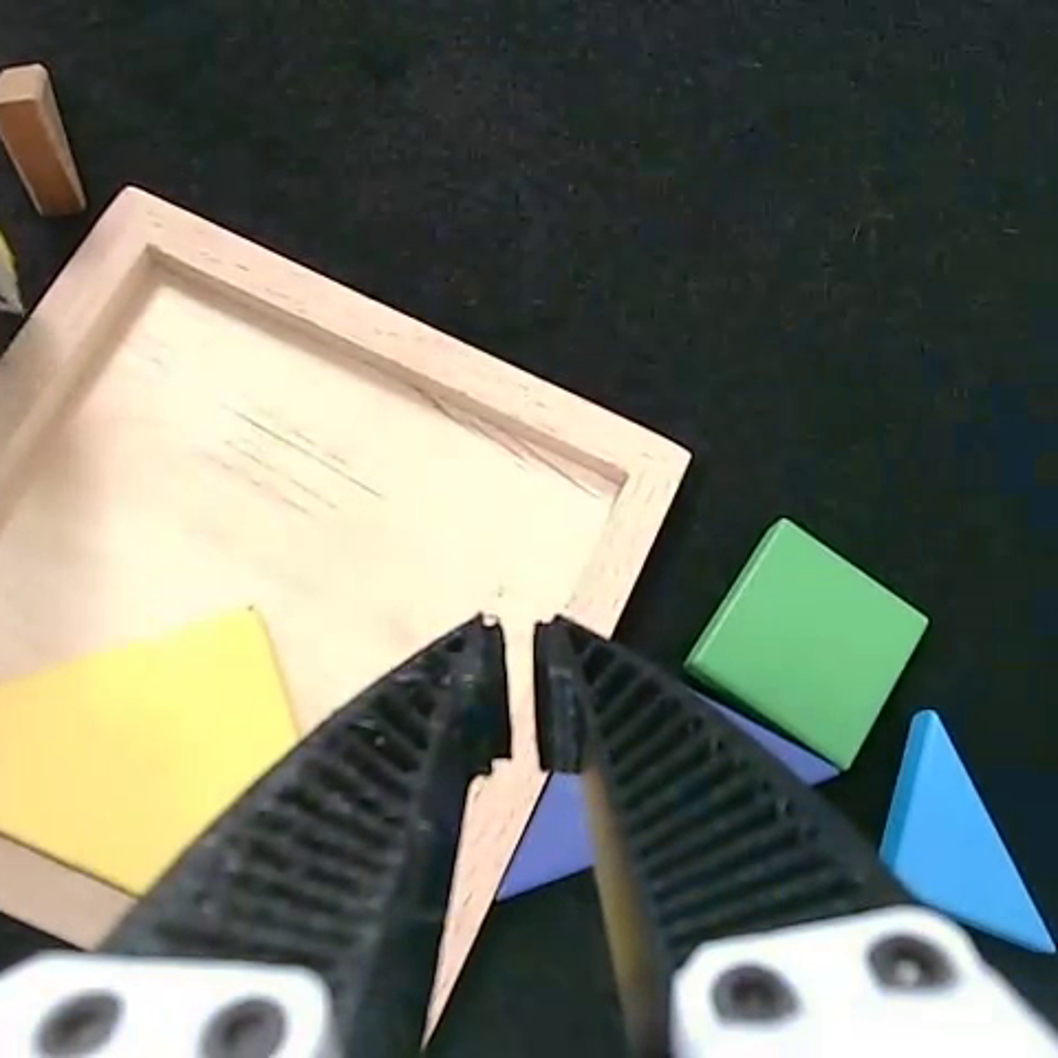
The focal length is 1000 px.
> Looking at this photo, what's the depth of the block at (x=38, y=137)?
about 177 millimetres
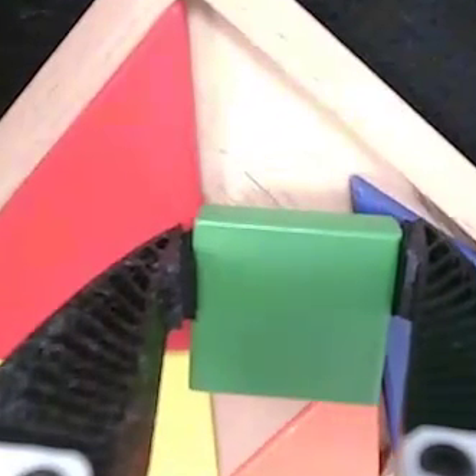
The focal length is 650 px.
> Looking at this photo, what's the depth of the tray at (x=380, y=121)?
about 124 millimetres
